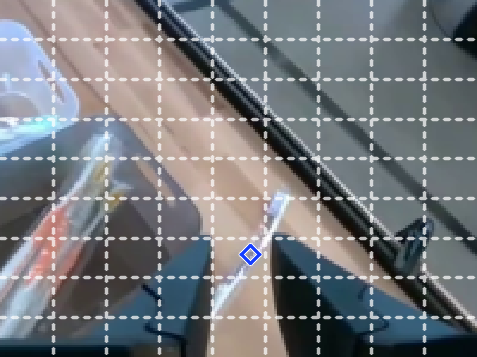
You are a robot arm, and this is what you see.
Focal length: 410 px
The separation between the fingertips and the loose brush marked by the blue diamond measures 288 millimeters.
